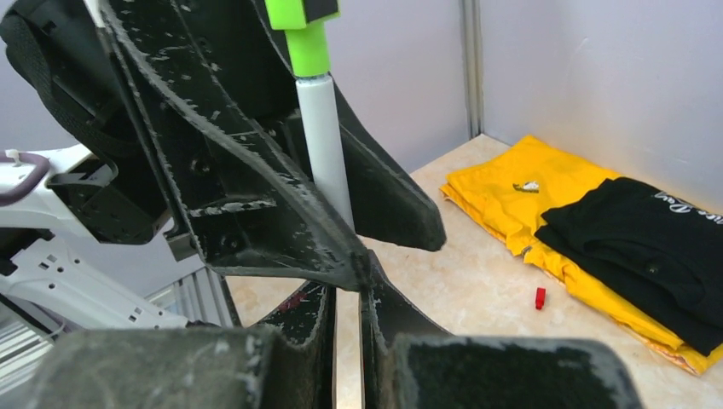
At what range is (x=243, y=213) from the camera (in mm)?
127

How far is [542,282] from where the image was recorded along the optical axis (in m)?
0.578

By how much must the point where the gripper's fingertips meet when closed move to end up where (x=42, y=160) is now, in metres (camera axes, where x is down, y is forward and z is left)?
(-0.054, 0.118, 0.230)

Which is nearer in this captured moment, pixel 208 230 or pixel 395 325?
pixel 395 325

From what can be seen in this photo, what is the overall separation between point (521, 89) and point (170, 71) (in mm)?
826

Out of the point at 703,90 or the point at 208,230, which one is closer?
the point at 208,230

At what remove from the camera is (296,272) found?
110 millimetres

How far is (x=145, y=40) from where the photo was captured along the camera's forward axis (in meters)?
0.111

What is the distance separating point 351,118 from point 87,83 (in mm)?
156

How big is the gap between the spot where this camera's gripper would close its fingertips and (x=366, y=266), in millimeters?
51

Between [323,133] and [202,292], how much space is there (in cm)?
73.5

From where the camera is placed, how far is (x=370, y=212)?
11.7cm

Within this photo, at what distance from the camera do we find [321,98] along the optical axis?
0.301 ft

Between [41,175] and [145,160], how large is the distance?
9.4 cm

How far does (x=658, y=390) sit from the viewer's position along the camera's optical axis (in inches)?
17.05

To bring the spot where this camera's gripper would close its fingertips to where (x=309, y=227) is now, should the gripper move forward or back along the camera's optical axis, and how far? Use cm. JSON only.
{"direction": "back", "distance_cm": 5.1}

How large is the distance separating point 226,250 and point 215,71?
2.44 inches

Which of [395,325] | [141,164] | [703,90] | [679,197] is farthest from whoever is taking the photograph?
[679,197]

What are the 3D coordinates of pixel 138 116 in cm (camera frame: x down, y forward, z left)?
(-3.2, 12.8, 7.8)

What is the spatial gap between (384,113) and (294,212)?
767 millimetres

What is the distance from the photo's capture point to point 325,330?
0.075 meters

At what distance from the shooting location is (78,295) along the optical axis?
1.292 ft

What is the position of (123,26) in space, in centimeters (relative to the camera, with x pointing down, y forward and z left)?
(-5.4, 10.9, 7.1)

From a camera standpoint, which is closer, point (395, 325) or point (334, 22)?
point (395, 325)

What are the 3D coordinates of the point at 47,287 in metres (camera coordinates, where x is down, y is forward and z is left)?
(0.083, 0.377, 0.326)

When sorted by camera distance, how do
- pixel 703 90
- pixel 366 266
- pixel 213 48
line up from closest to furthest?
pixel 366 266 → pixel 213 48 → pixel 703 90

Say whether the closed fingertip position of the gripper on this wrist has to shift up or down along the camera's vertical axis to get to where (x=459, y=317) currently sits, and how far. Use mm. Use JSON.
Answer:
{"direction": "down", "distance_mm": 150}
